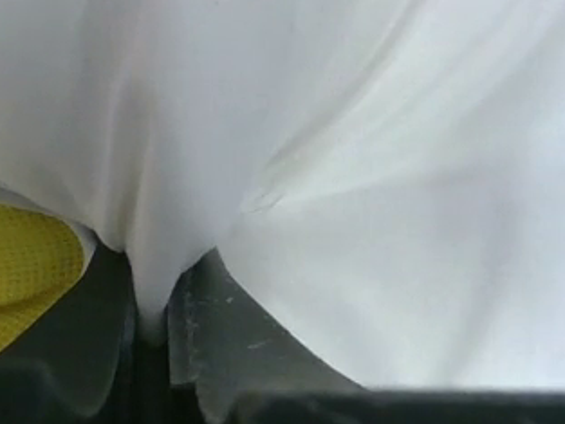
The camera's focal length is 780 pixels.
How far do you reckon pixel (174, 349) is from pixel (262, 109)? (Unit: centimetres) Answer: 6.6cm
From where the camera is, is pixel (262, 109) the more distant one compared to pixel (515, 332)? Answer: No
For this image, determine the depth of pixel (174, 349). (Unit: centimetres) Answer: 8.9cm
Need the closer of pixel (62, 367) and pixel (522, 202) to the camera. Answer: Pixel (62, 367)
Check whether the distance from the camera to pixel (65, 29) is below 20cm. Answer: Yes
